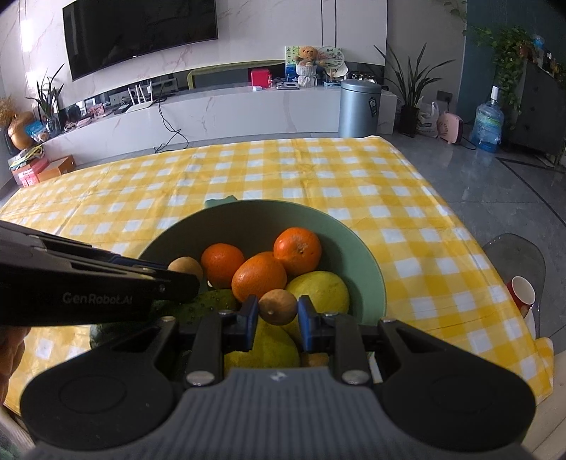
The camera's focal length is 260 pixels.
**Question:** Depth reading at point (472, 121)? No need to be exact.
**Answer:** 1.8 m

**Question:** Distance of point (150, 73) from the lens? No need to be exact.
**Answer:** 1.5 m

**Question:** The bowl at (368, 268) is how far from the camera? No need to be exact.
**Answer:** 0.2 m

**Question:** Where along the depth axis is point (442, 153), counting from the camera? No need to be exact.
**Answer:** 1.5 m

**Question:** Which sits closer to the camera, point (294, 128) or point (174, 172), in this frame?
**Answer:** Point (174, 172)

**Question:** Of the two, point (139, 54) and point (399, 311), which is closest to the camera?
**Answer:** Point (399, 311)

